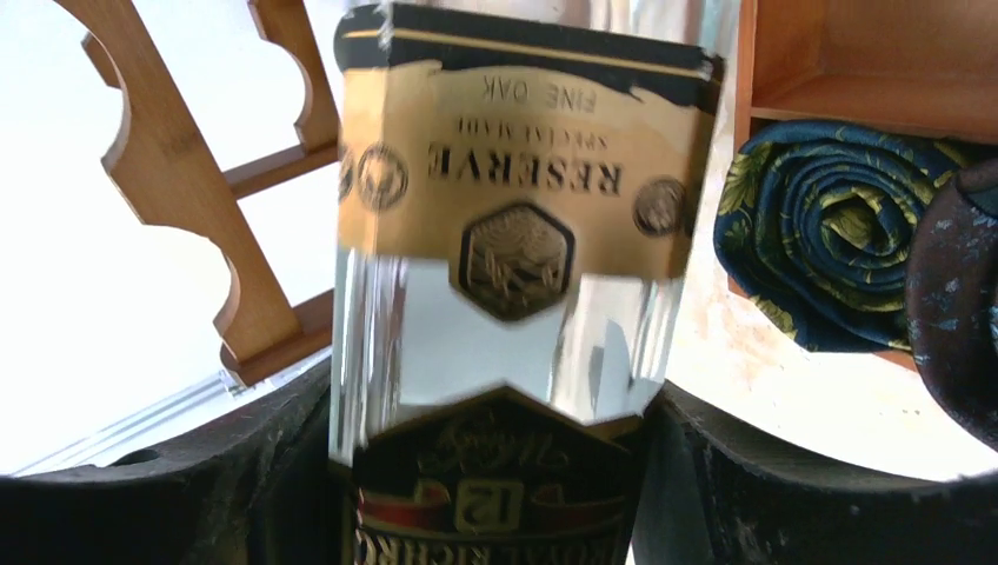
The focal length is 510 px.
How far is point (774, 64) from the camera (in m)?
0.192
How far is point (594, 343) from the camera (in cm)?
9.3
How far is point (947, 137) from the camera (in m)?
0.148
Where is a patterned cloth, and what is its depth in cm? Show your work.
Location: (833, 183)
Endpoints: (794, 339), (861, 127)
Apparent size = sqrt((861 - 794)^2 + (339 - 127)^2) = 222 px
Actual size: about 7.9 cm
Depth = focal length * actual size / apparent size = 510 * 7.9 / 222 = 18.1 cm
